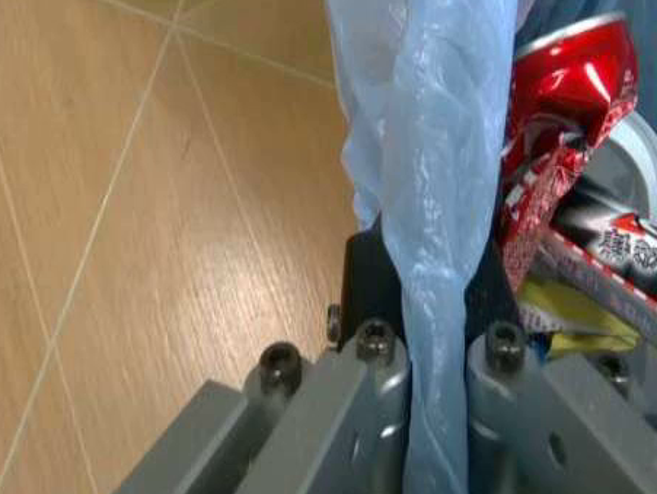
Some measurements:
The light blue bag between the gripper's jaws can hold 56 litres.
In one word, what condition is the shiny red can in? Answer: Crushed
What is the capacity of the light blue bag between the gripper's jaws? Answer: The bag's capacity is 56 litres.
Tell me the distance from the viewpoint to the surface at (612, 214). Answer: 6.1 in
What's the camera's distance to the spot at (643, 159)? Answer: 7.3 in
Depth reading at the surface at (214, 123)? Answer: 14.8 in
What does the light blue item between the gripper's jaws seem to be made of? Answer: It seems to be made of thin plastic.
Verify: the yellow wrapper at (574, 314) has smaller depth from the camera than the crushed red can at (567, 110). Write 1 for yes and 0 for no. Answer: 0
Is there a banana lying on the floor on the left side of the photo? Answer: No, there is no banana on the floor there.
